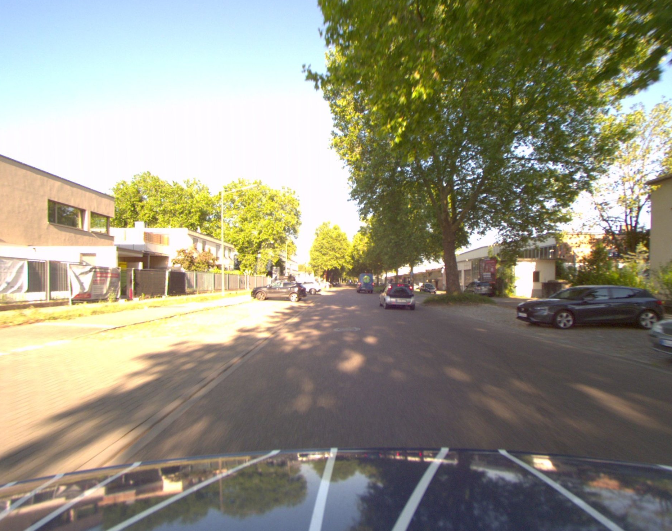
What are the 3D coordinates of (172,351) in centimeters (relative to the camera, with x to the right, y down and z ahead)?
(-384, 202, 753)

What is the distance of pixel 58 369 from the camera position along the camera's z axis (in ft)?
19.0

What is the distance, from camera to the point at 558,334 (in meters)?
9.72

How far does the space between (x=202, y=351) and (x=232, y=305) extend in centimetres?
1241

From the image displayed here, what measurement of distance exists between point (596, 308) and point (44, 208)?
27.7 m

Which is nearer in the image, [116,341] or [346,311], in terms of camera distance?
[116,341]

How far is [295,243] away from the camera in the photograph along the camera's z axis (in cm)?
6148

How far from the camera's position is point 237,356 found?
7.30 meters

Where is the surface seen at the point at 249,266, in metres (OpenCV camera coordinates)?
(-14.97, 0.26, 56.73)

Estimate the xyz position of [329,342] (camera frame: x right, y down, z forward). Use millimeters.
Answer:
(-196, 2120, 8864)

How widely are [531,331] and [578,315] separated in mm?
1743

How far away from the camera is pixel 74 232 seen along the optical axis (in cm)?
2183

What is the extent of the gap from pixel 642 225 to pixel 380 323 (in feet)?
85.1

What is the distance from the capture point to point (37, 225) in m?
19.2

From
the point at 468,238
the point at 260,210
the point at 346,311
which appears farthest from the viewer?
the point at 260,210

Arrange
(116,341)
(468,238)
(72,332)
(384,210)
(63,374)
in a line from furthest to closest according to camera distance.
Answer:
(468,238) > (384,210) > (72,332) > (116,341) > (63,374)

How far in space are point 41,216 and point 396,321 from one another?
70.9 feet

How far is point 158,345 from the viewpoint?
810cm

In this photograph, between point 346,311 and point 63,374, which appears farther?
point 346,311

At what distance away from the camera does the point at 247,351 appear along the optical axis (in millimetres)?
7816

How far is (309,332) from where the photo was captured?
10748 mm

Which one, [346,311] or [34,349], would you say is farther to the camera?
[346,311]

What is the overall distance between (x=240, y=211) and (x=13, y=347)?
50.6 metres
